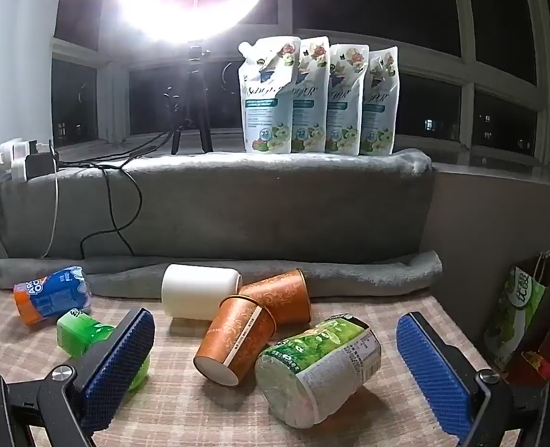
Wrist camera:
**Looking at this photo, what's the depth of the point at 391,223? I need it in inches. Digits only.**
17.6

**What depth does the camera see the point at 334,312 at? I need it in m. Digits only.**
0.390

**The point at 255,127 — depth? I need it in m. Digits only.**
0.503

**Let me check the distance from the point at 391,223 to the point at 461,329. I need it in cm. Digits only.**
37.0

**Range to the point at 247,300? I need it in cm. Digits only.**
31.2

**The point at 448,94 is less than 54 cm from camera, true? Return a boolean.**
False

